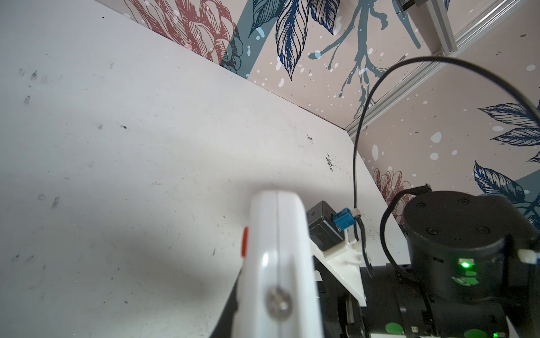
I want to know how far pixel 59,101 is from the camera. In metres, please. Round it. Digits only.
0.22
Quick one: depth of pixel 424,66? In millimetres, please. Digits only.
691
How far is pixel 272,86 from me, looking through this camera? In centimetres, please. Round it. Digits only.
62
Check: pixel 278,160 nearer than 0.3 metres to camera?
no
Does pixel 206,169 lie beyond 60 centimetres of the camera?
no
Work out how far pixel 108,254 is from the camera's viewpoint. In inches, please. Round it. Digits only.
7
